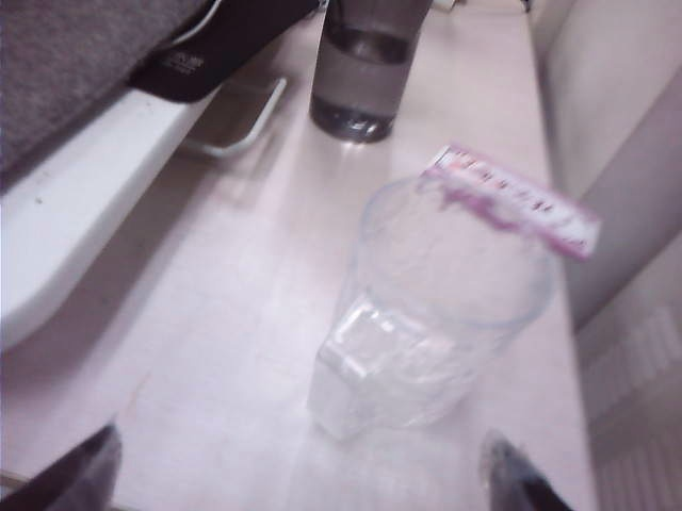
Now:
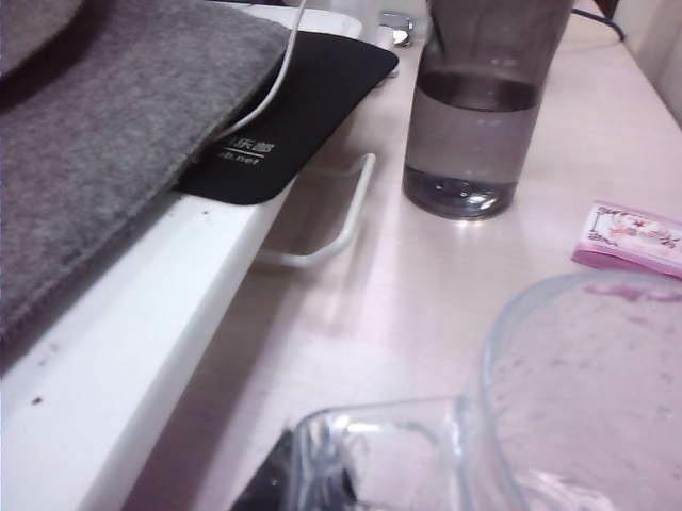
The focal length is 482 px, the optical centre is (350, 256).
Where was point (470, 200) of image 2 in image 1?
[356, 127]
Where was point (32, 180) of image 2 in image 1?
[22, 62]
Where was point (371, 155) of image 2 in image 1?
[283, 79]
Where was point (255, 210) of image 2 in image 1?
[184, 107]
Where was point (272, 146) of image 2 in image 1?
[202, 62]
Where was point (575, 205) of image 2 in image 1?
[435, 143]
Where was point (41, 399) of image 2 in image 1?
[41, 201]
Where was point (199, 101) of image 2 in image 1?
[149, 19]
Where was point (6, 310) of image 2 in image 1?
[17, 145]
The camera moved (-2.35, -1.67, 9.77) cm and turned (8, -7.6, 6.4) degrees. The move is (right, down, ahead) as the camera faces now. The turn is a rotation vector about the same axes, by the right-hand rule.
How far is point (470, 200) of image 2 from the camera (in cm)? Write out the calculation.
In image 1: (356, 127)
Lens distortion: small
Corrected for the turn = (356, 127) rotated by (-8, 7.6, -6.4) degrees = (409, 193)
Disparity in x = 409 - 470 = -61 px
Pixels from centre = 409 - 350 = 59 px
Depth = (focal length · move right - pixels from centre · move ahead) / disparity = (482 · (-2.35) - 59 · 9.77) / (-61) = (-1132.7 - 576.43) / (-61) = -1709.13 / (-61) = 28.0 cm
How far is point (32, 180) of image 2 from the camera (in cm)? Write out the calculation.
In image 1: (22, 62)
Lens distortion: small
Corrected for the turn = (22, 62) rotated by (-8, 7.6, -6.4) degrees = (105, 177)
Disparity in x = 105 - 32 = 73 px
Pixels from centre = 105 - 350 = -245 px
Depth = (focal length · move right - pixels from centre · move ahead) / disparity = (482 · (-2.35) - (-245) · 9.77) / 73 = (-1132.7 - (-2393.65)) / 73 = 1260.95 / 73 = 17.3 cm
